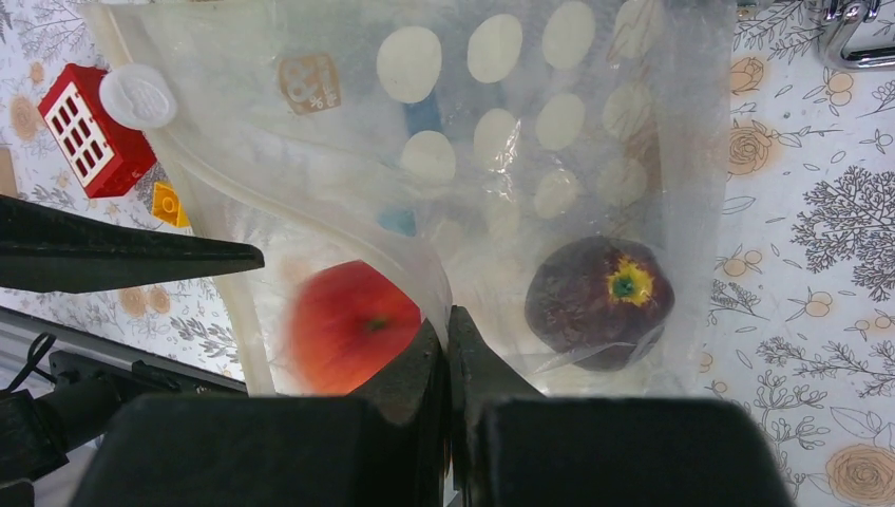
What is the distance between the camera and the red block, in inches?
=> 15 inches.
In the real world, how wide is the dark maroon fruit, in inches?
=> 3 inches.
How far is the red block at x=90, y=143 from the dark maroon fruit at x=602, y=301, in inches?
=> 17 inches.
